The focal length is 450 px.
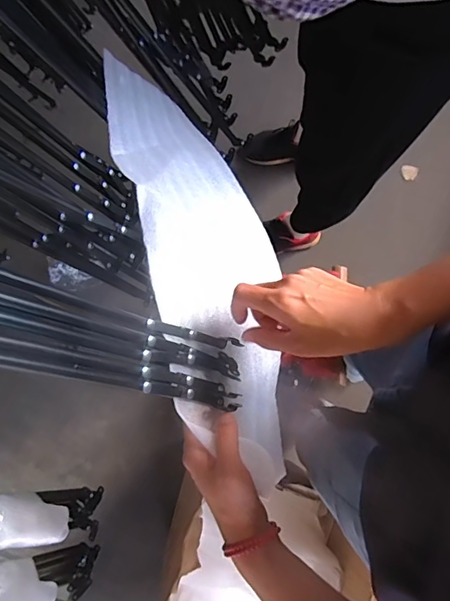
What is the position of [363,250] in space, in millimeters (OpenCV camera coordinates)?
(443, -161, 1476)

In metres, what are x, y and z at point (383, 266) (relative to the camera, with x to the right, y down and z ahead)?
(0.506, -0.109, 1.475)

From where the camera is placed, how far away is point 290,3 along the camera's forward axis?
13.01 inches

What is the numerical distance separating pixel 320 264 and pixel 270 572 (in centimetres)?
123.4

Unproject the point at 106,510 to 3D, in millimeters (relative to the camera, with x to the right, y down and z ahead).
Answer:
(-301, 531, 1140)

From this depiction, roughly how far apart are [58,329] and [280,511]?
0.526m

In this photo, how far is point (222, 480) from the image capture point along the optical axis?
35.3 centimetres

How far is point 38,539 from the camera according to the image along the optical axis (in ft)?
1.628

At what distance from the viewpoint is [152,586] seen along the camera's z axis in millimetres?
1176

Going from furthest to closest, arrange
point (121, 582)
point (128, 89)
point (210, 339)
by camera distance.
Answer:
point (121, 582) > point (128, 89) > point (210, 339)

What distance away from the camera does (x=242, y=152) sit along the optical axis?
51.80 inches

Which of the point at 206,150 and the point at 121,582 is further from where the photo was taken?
the point at 121,582

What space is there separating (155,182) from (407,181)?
1.172 meters

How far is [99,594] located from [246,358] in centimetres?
101.0

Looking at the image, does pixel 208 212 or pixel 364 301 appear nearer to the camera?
pixel 364 301

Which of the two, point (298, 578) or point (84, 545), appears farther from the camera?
point (84, 545)

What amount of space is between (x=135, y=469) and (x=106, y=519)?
13.9cm

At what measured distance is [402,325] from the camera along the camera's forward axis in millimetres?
332

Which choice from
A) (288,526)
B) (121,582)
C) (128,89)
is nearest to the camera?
(128,89)

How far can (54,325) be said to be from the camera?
789mm

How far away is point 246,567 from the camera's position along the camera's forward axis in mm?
348

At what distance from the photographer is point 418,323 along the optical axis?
328 mm

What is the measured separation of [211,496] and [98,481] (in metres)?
0.921
